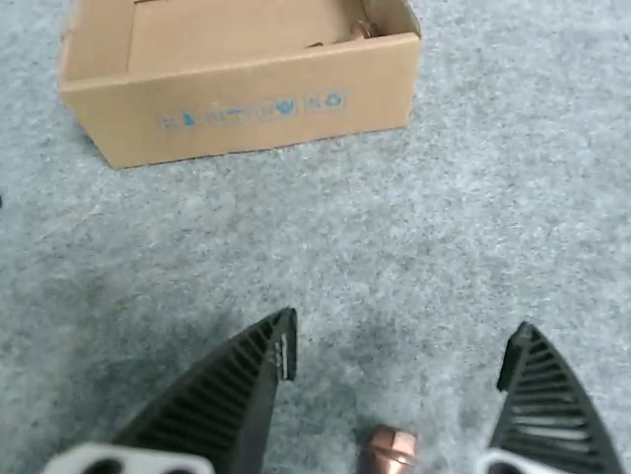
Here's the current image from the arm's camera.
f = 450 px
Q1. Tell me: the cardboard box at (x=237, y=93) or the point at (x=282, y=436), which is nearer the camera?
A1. The point at (x=282, y=436)

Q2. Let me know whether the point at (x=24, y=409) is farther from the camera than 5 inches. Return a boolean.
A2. True

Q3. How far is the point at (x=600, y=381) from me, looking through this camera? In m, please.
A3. 0.160 meters

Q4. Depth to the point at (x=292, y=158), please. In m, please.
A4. 0.224 meters

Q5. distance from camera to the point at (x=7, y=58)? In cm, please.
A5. 28.2 centimeters

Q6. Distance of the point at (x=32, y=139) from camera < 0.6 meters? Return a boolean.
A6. True

